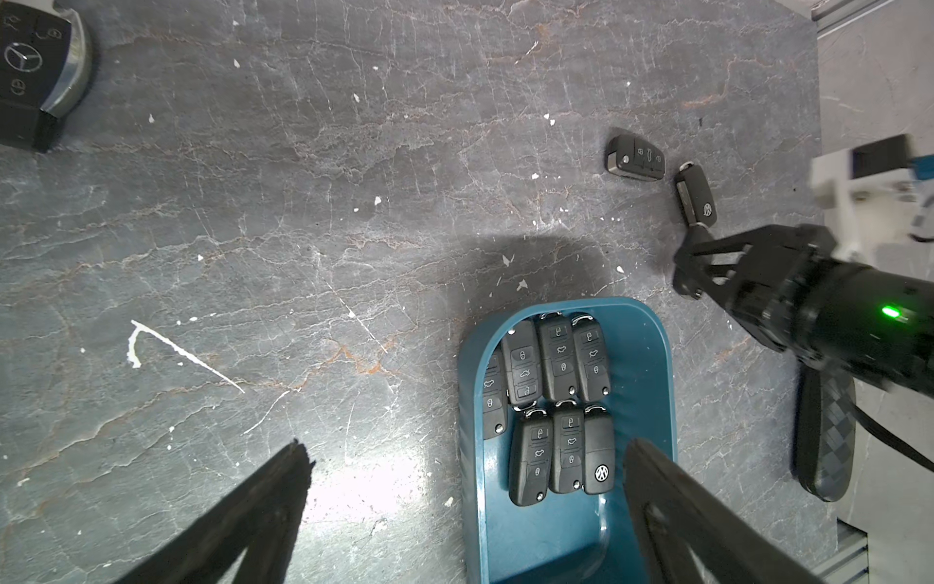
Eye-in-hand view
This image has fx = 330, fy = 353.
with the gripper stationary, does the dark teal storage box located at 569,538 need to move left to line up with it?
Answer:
yes
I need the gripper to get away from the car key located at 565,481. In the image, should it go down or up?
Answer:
up
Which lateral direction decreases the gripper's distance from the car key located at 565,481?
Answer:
right
